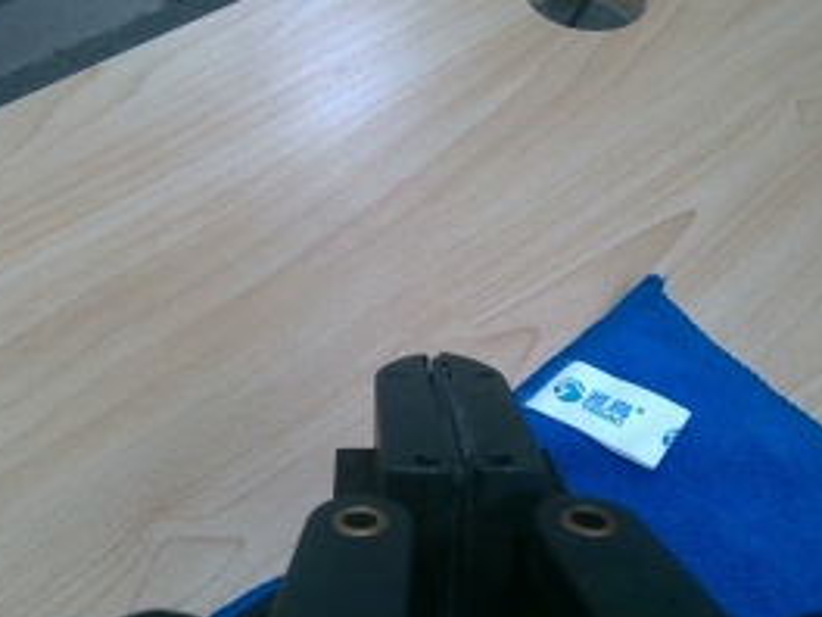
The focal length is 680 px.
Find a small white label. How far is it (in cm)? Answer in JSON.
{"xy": [605, 406], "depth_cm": 17.6}
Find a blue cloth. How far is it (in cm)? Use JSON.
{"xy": [801, 537], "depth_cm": 16.1}
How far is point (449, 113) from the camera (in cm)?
23.9
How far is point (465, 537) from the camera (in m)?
0.083
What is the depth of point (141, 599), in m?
0.158
